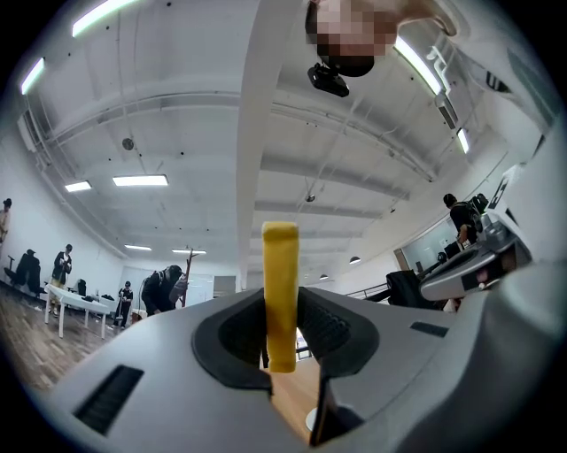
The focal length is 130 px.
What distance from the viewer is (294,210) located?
4159 mm

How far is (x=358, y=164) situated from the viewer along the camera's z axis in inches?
114.56

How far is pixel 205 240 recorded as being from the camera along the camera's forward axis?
16.702 ft

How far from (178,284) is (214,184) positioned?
2.567 m

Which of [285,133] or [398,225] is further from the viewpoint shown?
[398,225]

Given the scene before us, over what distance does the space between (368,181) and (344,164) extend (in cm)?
121.0

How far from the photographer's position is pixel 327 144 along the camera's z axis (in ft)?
8.066

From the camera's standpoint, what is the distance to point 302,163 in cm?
282.9

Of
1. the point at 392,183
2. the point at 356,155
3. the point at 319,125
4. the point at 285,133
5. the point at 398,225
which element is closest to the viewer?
the point at 319,125

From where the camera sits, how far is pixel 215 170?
2.673 m

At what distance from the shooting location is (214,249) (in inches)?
221.95

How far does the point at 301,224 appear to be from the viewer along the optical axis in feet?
16.513

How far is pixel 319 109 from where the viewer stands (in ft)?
5.587

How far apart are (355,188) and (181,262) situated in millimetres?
7134

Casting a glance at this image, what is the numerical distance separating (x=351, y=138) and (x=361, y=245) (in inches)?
234.26

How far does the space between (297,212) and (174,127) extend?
374.0cm

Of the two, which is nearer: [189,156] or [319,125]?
[319,125]

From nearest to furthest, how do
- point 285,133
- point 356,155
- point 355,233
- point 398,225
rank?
point 285,133 < point 356,155 < point 398,225 < point 355,233

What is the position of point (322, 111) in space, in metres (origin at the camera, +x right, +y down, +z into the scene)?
(0.639, -1.839, 1.729)

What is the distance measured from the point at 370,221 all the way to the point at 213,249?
730.7 centimetres

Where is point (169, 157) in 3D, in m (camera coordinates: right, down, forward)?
(-2.376, -1.423, 2.129)

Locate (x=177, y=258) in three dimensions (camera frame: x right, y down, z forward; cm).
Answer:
(-448.5, 145.2, 475.3)
